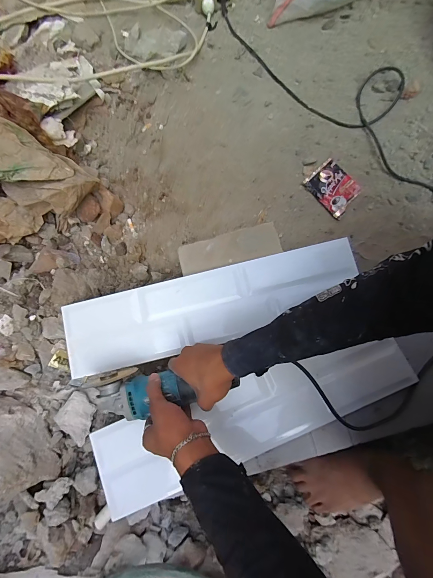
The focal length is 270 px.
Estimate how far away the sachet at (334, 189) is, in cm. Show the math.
Opposite edges: (312, 172), (347, 207)
True span ≈ 11.3 cm
Apparent span = sqrt((347 - 312)^2 + (207 - 172)^2) = 49 px
Depth = focal length * true span / apparent span = 270 * 11.3 / 49 = 62.3 cm
